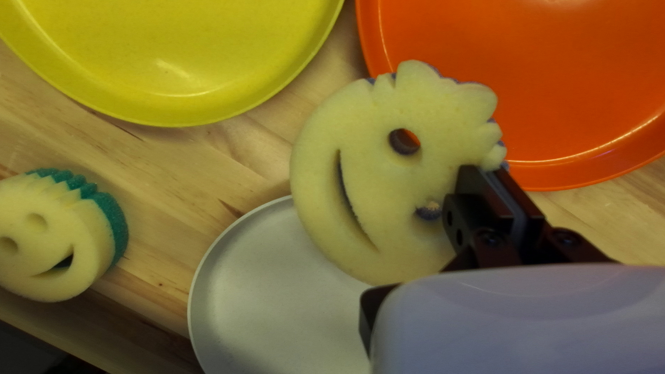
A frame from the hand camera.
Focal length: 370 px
Tell me which of point 324,203 and point 42,282 is more distant from the lens.
point 42,282
In this image, is point 460,152 over 6 centimetres away from the camera?
yes
Give me the range from the camera to point 465,165.
about 14.8 centimetres
Please tell me the depth of point 143,338 as seen from the camera.
about 34.7 centimetres
